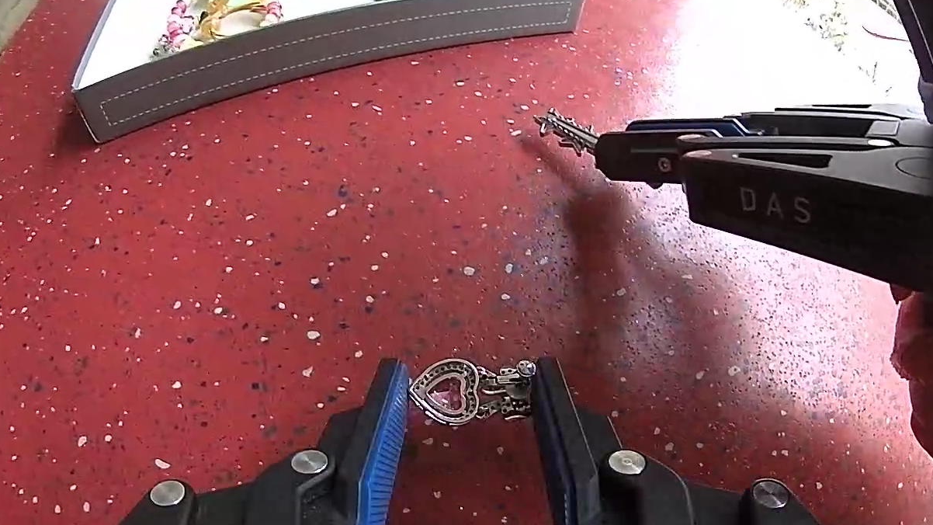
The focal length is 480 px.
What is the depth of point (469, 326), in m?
0.155
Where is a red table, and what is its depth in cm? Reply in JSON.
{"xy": [192, 261], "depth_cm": 15.9}
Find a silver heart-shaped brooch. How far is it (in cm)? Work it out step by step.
Location: (468, 399)
Endpoints: (471, 420), (472, 362)
Apparent size = sqrt((472 - 471)^2 + (420 - 362)^2) = 58 px
Real size ≈ 1.6 cm
Depth = focal length * real size / apparent size = 480 * 1.6 / 58 = 13.2 cm
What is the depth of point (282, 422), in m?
0.129
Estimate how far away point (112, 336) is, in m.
0.137
